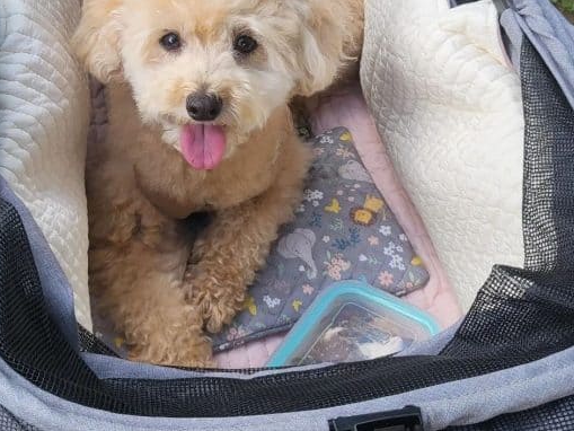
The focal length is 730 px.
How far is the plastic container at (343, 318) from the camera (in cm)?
50.8
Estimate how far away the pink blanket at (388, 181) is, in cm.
57.6
